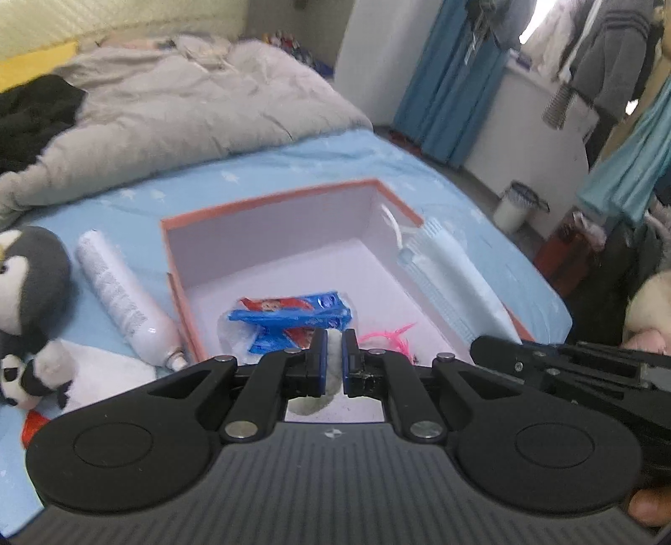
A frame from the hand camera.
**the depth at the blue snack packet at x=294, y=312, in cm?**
32.6 cm

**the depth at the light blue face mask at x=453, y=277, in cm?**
18.3 cm

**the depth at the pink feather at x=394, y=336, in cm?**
39.6 cm

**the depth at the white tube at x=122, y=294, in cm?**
28.8 cm

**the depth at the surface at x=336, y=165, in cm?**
66.6 cm

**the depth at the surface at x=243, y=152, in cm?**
58.7 cm

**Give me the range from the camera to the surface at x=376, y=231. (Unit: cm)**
47.3 cm

